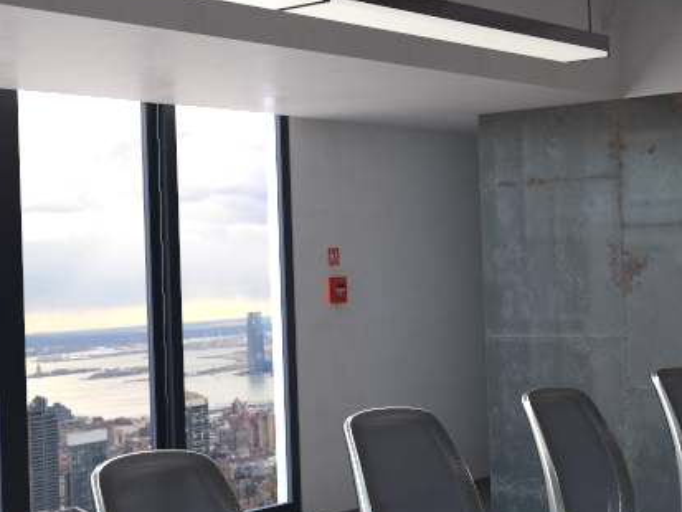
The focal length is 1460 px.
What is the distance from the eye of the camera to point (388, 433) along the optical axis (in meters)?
4.22

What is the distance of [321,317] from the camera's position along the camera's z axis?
9475 millimetres

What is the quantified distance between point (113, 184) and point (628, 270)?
3095 mm

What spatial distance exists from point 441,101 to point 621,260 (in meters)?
1.44

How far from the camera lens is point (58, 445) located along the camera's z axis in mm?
7751

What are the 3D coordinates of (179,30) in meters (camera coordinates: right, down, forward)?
(-0.64, -0.89, 5.75)

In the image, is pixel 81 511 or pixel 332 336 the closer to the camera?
pixel 81 511

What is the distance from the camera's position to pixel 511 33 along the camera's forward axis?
5.71 metres

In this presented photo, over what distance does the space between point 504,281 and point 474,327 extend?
65.4 inches

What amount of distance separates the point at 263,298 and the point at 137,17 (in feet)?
12.1

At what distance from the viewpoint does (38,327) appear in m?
7.67

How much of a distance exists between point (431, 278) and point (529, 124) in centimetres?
171

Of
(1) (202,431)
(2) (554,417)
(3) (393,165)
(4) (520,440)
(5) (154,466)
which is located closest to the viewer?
(5) (154,466)

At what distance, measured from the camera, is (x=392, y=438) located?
13.8ft

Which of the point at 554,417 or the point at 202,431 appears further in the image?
the point at 202,431

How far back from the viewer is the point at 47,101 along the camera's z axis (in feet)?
25.5

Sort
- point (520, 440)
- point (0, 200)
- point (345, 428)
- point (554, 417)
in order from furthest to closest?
point (520, 440), point (0, 200), point (554, 417), point (345, 428)

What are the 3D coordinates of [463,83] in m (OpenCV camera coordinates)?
(0.64, -0.91, 7.80)

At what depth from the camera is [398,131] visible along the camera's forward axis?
10253mm

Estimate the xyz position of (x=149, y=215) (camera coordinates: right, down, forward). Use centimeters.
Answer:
(-110, -23, 835)

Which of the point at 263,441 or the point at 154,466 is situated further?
the point at 263,441

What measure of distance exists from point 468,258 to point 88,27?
18.9 feet

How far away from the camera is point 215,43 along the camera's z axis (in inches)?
240
